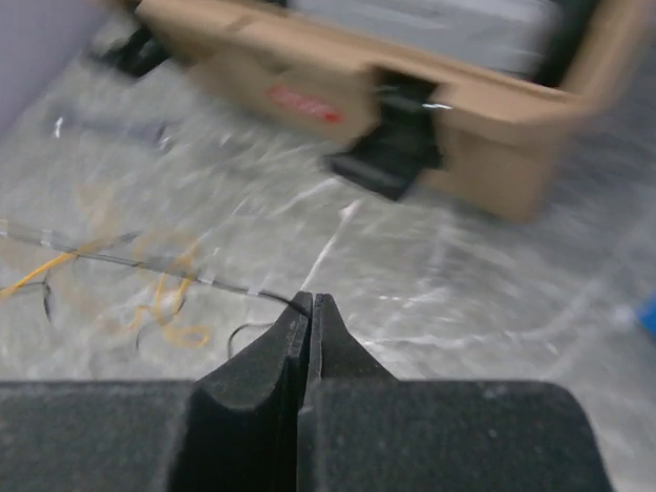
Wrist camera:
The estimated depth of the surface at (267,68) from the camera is 380 mm.
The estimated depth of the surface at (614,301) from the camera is 334 mm.
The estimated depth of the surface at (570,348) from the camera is 330 mm.
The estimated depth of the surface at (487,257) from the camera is 374 mm.
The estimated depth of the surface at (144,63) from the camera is 376 mm.
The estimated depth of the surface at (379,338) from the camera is 371 mm.
